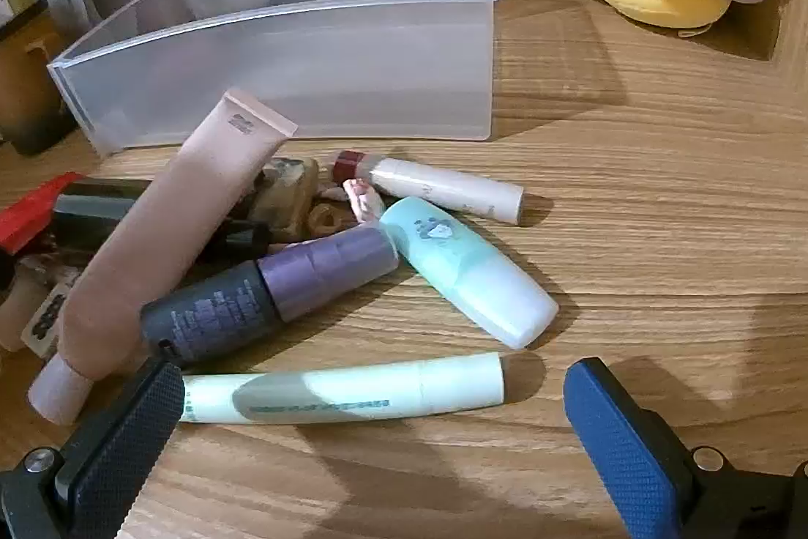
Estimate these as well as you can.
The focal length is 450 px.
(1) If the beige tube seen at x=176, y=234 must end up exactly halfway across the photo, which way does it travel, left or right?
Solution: right
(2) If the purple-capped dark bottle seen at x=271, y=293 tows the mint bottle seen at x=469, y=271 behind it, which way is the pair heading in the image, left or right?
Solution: left
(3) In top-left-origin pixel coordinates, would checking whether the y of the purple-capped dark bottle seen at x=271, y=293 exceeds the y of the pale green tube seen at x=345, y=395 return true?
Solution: no
